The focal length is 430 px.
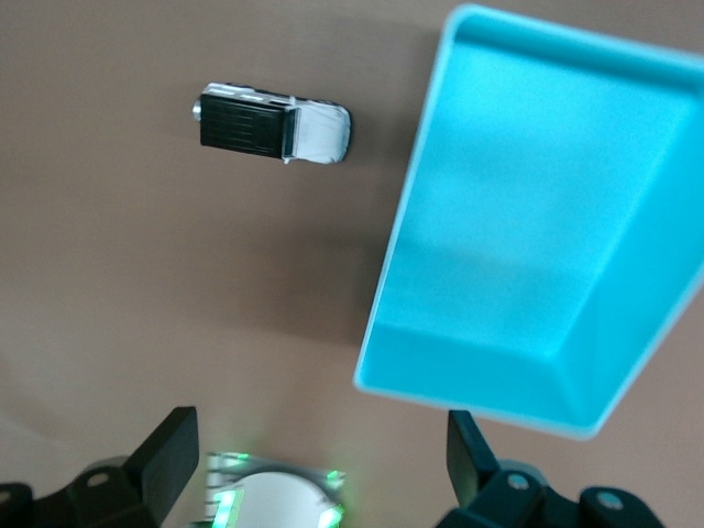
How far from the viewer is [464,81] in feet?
1.198

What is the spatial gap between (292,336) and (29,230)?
12.30 inches

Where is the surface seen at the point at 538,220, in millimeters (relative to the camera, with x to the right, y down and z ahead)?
(180, -44, 416)

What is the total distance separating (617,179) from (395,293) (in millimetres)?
239

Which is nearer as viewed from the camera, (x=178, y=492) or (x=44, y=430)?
(x=178, y=492)

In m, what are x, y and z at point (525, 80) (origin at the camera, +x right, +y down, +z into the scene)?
(0.145, -0.158, 0.360)

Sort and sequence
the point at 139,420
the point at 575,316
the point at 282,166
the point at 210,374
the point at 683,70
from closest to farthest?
the point at 683,70 → the point at 282,166 → the point at 575,316 → the point at 210,374 → the point at 139,420

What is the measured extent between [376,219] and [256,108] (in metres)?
0.155

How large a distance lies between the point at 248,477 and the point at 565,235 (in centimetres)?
52.9

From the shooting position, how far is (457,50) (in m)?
0.354

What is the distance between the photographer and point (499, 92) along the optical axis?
0.366m

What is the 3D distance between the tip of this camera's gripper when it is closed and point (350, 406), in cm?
40.2

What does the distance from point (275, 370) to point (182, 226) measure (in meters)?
0.207

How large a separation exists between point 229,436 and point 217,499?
140 millimetres

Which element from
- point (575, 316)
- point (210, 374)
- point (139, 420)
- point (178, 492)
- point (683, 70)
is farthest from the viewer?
point (139, 420)

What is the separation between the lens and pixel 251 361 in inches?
20.66

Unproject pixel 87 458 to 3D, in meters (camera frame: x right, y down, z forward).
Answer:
(-0.406, 0.292, 0.640)

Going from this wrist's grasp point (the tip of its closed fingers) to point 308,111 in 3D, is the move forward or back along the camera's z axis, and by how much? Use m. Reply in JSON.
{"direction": "forward", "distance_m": 0.196}

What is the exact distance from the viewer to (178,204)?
43.7 centimetres

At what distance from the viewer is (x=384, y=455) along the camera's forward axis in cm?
58.5

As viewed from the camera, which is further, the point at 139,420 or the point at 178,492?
the point at 139,420

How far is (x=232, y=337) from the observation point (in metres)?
0.510

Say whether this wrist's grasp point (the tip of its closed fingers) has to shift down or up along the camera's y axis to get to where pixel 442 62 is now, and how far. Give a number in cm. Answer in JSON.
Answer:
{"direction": "up", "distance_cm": 19.1}

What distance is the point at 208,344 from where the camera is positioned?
0.519 metres

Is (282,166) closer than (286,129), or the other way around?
(286,129)

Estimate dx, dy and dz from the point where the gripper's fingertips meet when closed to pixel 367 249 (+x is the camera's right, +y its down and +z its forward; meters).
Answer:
(0.025, -0.077, 0.281)

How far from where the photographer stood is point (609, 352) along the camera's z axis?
15.71 inches
